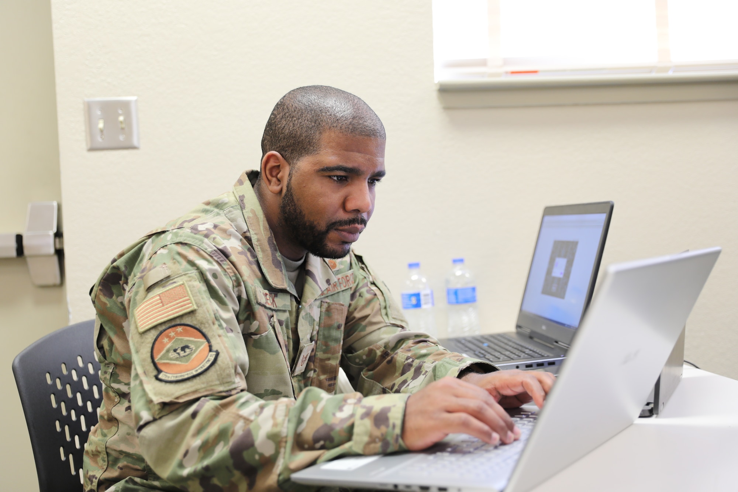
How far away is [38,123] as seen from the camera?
5.94 feet

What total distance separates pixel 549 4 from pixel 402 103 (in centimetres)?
58

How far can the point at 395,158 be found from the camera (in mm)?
1771

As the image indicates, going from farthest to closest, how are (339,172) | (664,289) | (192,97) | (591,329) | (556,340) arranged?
(192,97), (556,340), (339,172), (664,289), (591,329)

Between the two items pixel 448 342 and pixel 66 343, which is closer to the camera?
pixel 66 343

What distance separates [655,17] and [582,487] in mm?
1719

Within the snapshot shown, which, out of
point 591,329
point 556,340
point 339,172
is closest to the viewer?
point 591,329

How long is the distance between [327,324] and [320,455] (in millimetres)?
479

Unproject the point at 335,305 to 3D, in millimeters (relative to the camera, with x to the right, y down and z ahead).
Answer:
(-69, 121, 1160)

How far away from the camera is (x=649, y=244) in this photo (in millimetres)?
1869

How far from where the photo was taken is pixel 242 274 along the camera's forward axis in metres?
0.93

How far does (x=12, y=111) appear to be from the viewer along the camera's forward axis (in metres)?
1.80

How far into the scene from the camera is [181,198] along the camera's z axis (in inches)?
67.7

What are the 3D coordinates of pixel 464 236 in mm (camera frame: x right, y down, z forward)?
(303, -30, 1816)

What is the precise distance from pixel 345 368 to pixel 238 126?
34.0 inches

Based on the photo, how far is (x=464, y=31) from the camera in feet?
5.90

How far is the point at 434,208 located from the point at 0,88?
1417 mm

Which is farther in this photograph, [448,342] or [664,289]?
[448,342]

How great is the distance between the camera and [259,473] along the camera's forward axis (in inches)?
26.9

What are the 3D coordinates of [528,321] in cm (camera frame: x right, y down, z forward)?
(46, 22, 167)

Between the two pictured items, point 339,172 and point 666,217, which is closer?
point 339,172

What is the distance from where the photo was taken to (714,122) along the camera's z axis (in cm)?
188

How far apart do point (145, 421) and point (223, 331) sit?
144 mm
